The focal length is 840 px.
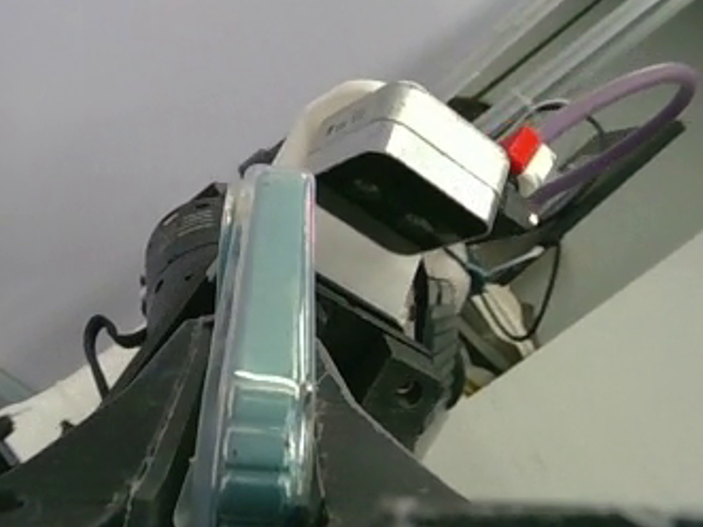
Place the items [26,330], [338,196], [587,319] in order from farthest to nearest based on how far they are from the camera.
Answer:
1. [587,319]
2. [26,330]
3. [338,196]

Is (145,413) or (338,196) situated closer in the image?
(145,413)

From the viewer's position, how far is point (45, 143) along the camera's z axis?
30.31 inches

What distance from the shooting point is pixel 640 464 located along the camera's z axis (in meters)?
2.328

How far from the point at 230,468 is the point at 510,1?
89.7cm

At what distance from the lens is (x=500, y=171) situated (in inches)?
8.55

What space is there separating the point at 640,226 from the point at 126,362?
2574 millimetres

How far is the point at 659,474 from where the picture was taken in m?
2.285

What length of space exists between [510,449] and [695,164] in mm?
1177

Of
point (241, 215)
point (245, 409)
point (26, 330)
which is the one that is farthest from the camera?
point (26, 330)

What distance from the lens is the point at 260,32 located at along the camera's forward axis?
2.637 feet

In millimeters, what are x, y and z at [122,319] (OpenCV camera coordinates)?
(-255, 63, 913)

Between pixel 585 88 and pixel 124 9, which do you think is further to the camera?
pixel 585 88

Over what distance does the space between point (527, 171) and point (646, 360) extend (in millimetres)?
2428

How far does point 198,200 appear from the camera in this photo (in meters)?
0.341

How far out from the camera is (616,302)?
2.683m

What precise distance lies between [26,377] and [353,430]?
0.886 meters

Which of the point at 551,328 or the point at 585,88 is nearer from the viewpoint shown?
the point at 585,88

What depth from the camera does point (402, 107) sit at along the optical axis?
0.672 ft

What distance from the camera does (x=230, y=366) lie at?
0.089 m

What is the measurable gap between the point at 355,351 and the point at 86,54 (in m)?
0.604

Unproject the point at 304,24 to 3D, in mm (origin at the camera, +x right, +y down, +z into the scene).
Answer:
(-47, -236, 820)

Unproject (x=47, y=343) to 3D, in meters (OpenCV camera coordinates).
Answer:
(-0.332, 0.087, 0.888)
